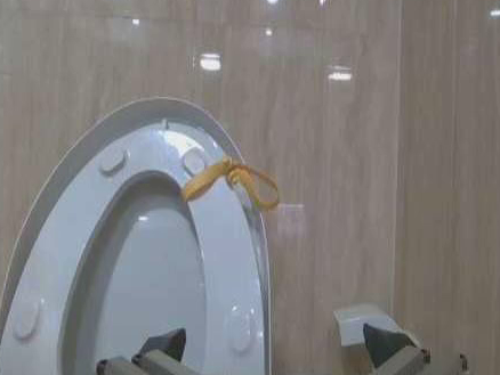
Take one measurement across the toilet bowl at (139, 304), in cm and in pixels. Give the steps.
True size ≈ 37.7 cm
Edges: (6, 283), (269, 325)
Apparent size = sqrt((269 - 6)^2 + (325 - 283)^2) = 266 px
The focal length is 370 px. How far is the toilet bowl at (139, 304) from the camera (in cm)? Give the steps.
Depth = focal length * true size / apparent size = 370 * 37.7 / 266 = 52.4 cm
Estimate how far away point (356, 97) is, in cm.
70.0
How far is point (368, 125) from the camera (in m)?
0.692
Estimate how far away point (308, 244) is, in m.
0.675
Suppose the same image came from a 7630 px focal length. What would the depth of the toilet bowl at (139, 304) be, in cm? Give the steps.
Depth = focal length * true size / apparent size = 7630 * 37.7 / 266 = 1081.4 cm
